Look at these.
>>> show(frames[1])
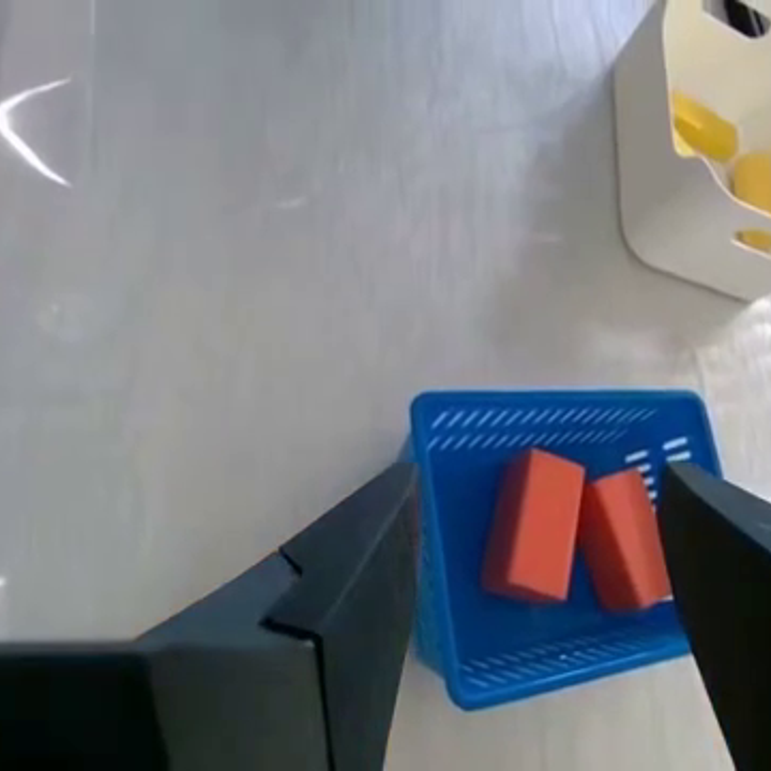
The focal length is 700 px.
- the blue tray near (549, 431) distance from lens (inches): 12.7
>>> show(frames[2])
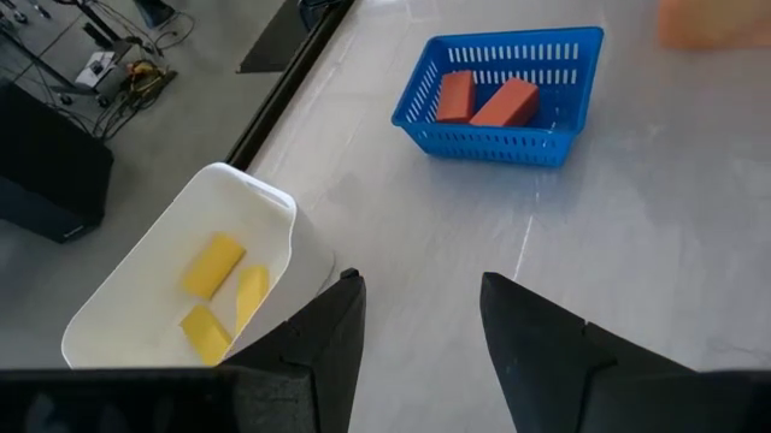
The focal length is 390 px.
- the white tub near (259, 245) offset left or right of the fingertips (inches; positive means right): -5.6
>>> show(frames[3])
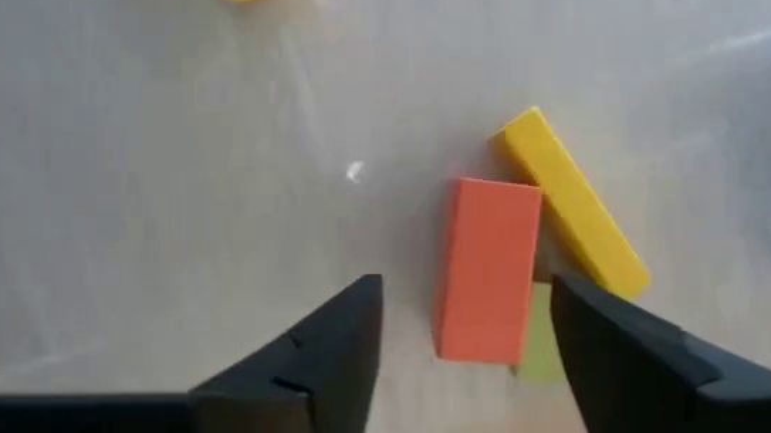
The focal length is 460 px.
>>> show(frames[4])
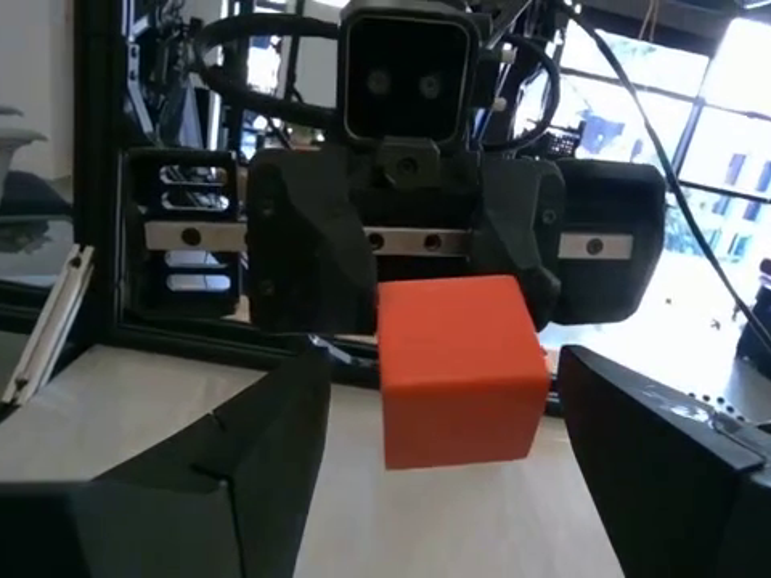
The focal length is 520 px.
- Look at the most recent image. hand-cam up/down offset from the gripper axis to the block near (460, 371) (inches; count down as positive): -0.4
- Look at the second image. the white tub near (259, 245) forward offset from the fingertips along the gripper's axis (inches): 10.3
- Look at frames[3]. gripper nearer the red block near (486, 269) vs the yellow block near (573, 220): red block
